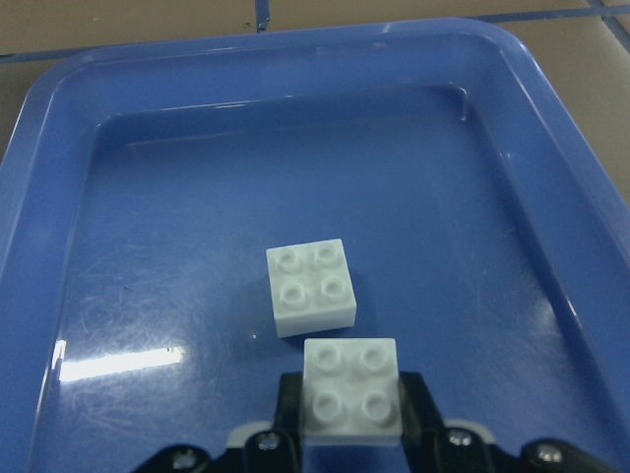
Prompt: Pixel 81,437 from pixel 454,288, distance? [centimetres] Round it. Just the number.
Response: 16

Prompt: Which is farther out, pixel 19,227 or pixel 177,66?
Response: pixel 177,66

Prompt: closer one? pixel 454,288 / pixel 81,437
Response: pixel 81,437

